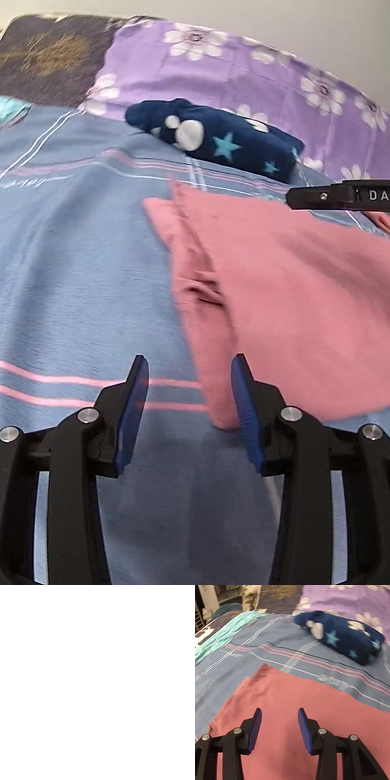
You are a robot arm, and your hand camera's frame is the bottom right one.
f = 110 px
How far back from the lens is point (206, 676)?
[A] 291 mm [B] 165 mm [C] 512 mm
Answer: A
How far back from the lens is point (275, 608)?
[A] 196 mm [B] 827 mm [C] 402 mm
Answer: B
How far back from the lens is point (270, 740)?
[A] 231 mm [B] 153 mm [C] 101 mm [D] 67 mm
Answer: B
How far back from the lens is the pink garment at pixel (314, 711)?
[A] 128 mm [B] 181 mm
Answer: B
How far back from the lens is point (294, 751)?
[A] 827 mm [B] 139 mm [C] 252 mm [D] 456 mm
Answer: B
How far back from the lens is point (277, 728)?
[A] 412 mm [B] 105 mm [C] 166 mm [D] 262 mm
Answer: C
